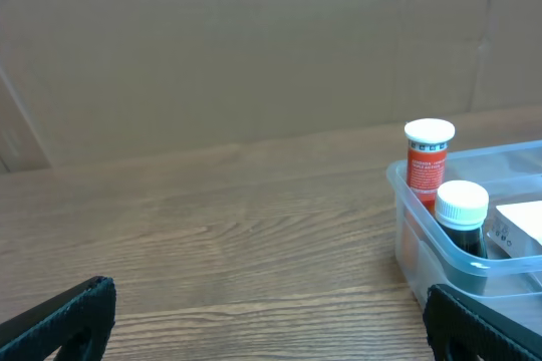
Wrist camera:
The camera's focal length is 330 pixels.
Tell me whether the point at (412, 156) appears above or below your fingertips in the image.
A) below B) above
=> B)
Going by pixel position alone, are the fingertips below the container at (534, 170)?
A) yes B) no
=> A)
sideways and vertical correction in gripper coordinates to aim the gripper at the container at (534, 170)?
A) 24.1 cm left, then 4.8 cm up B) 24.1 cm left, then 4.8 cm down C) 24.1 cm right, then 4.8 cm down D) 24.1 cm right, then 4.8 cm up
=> C)
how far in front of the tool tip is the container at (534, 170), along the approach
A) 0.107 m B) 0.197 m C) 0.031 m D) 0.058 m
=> B)
